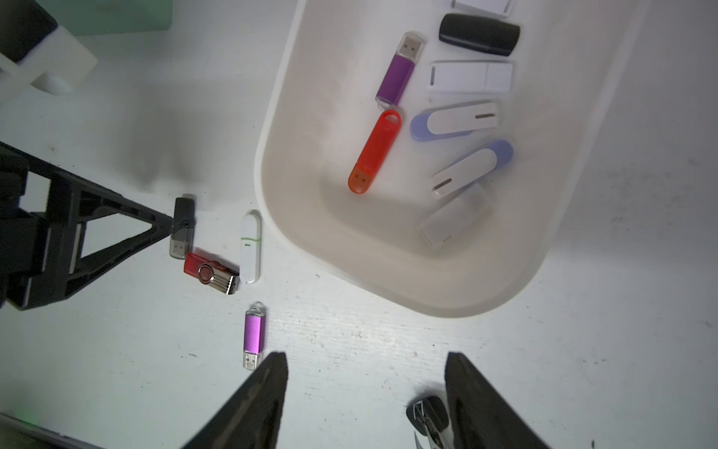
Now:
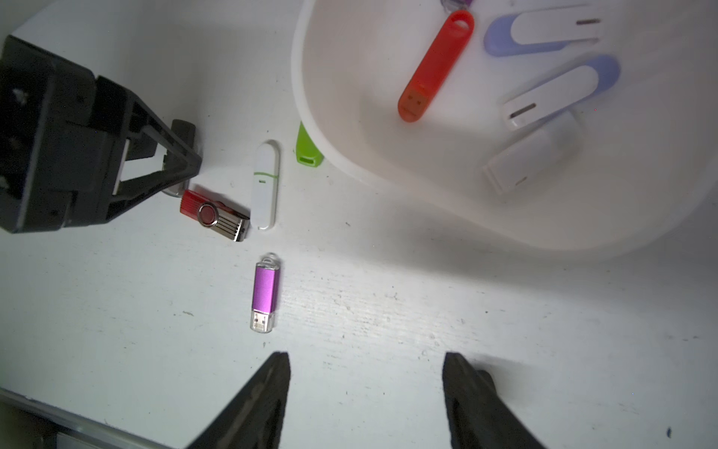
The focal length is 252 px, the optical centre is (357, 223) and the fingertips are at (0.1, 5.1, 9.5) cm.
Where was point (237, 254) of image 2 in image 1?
[230, 304]
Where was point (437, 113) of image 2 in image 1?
[379, 185]
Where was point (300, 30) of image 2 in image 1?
[261, 146]
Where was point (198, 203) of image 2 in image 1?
[197, 264]
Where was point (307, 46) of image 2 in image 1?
[266, 159]
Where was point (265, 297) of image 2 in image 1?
[254, 340]
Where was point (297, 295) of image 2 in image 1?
[280, 336]
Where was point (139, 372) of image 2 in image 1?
[153, 408]
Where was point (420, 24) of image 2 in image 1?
[364, 116]
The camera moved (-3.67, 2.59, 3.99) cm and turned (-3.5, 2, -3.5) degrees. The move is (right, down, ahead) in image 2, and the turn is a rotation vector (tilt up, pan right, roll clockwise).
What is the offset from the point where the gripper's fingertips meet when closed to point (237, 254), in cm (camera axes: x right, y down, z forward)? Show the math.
Match in image 1: (230, 304)
Lens distortion: small, but non-square pixels can throw off triangulation
Depth by eye ≈ 19.0 cm
Right of the camera = (x − centre x) × depth ÷ focal length = (237 − 357) × 19.0 ÷ 252 = -9.0 cm
Down from the camera = (y − centre y) × depth ÷ focal length = (254 − 223) × 19.0 ÷ 252 = 2.3 cm
Offset = (right, down, depth) − fingertips = (-9.0, 2.3, 19.0) − (0.1, 5.1, 9.5) = (-9.1, -2.8, 9.5) cm
If I closed now, would that point be between the fingertips? no
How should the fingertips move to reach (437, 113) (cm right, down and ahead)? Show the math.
Match in image 1: (379, 185)
Lens distortion: small
Corrected for the turn = (379, 185) rotated by (3.5, -2, 3.5) degrees = (373, 170)
Disparity in x = 373 − 437 = -64 px
Pixels from centre = 373 − 357 = 16 px
Depth = (focal length × move right − pixels from centre × move ahead) ÷ disparity = (252 × (-3.67) − 16 × 3.99) ÷ (-64) = (-924.84 − 63.84) ÷ (-64) = -988.68 ÷ (-64) = 15.4 cm
Right of the camera ≈ 4.9 cm
Down from the camera ≈ -6.4 cm
Offset = (right, down, depth) − fingertips = (4.9, -6.4, 15.4) − (0.1, 5.1, 9.5) = (4.8, -11.5, 5.9) cm
If I closed now, would that point be between the fingertips? no
